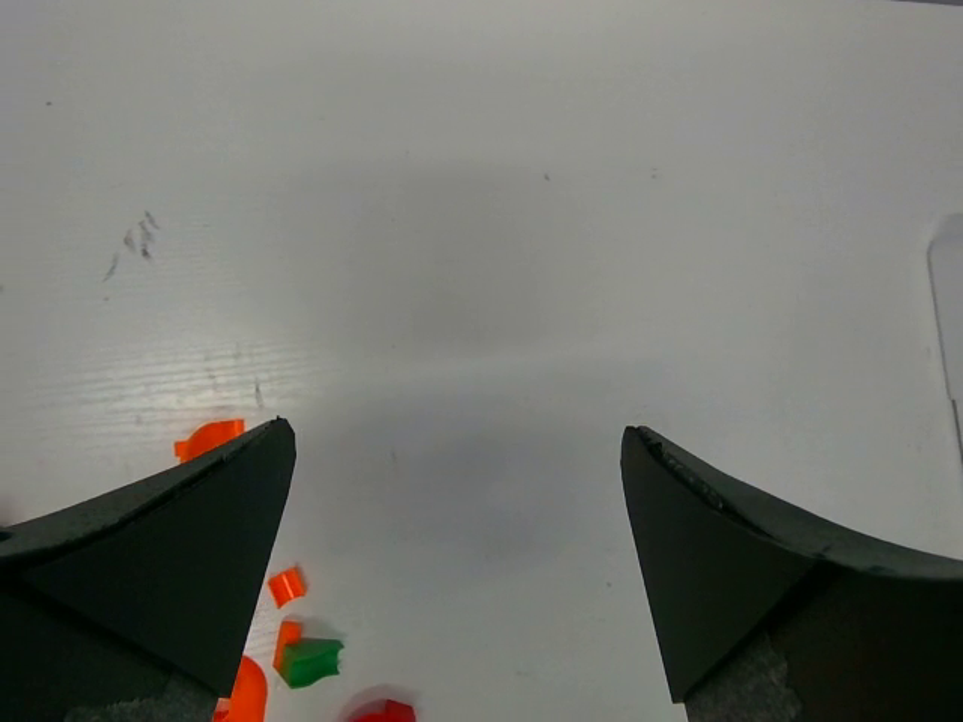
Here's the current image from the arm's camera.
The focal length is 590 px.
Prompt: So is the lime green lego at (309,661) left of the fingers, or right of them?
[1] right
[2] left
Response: [2]

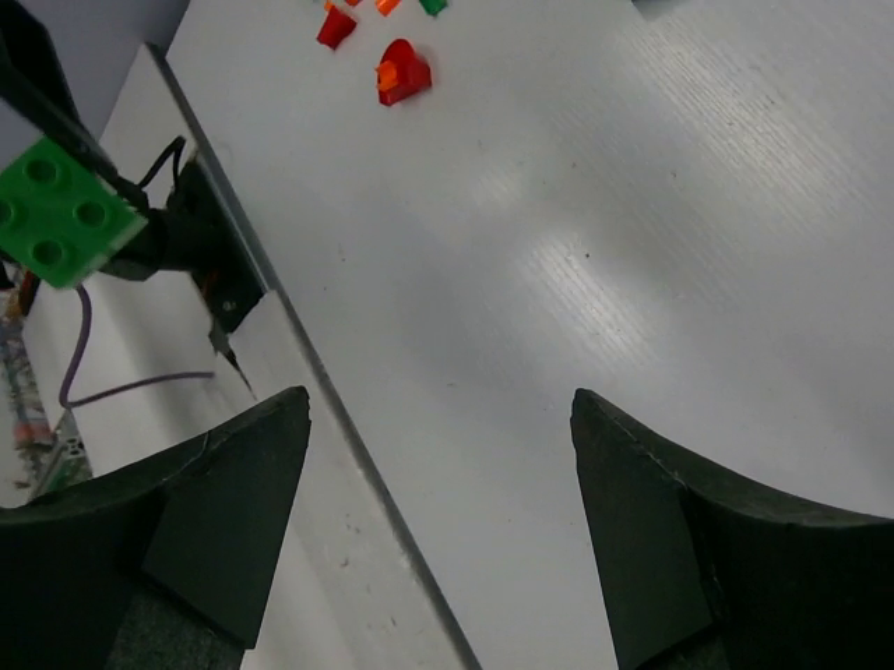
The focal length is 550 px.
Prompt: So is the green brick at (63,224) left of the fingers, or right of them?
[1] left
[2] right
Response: [1]

